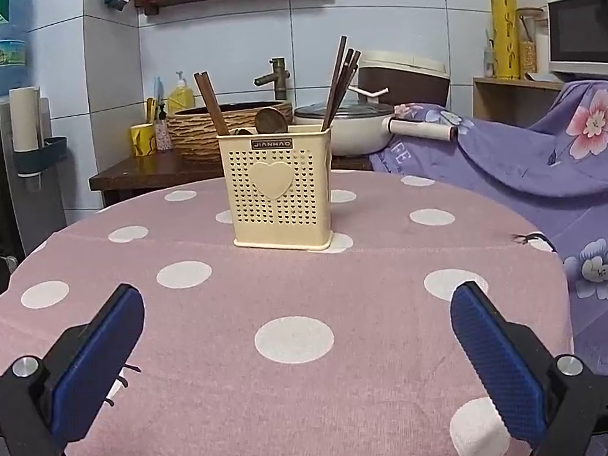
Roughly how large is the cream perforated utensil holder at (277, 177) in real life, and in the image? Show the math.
Actual size ≈ 13.3 cm
Edge pixels: (227, 189), (329, 187)
Apparent size = √((329 - 227)² + (189 - 187)²) = 102 px
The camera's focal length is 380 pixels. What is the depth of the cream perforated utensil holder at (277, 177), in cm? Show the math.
Depth = focal length · actual size / apparent size = 380 · 13.3 / 102 = 49.5 cm
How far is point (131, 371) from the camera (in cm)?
27.3
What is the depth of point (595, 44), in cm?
71.3
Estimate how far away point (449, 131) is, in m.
0.843
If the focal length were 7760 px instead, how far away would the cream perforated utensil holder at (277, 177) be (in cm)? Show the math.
Depth = focal length · actual size / apparent size = 7760 · 13.3 / 102 = 1011.8 cm
